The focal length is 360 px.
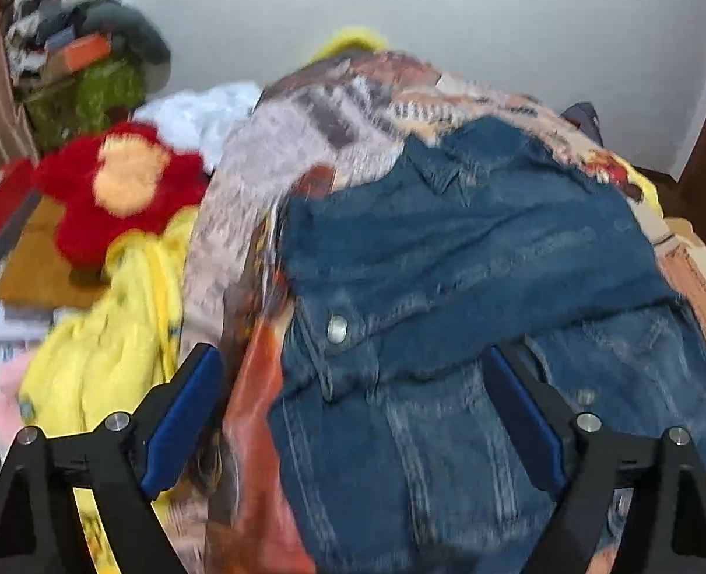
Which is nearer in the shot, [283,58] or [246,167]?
[246,167]

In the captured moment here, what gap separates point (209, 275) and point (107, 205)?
214 millimetres

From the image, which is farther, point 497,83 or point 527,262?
point 497,83

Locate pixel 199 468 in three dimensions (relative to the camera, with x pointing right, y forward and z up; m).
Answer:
(-0.134, 0.267, -0.163)

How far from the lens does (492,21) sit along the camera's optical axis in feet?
3.699

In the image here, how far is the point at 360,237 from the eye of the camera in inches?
15.52

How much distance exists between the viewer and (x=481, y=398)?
27.5 cm

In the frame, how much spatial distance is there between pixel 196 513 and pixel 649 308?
0.510m

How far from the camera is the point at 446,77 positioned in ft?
2.201

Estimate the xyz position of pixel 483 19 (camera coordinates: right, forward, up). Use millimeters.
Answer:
(556, 1125, 1107)

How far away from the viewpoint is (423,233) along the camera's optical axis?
0.386m

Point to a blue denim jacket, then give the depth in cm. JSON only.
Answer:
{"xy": [445, 331], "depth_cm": 31.9}

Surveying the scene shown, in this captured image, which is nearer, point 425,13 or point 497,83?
point 425,13

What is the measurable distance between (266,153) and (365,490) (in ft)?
1.608

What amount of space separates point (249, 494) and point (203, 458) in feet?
0.176

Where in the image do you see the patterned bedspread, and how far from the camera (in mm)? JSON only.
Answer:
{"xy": [259, 155], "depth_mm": 528}

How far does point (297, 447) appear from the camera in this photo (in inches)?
10.37

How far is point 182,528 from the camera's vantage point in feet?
0.794

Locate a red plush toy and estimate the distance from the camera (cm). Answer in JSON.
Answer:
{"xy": [119, 191], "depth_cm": 41.8}

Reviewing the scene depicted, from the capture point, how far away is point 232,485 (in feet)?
0.851
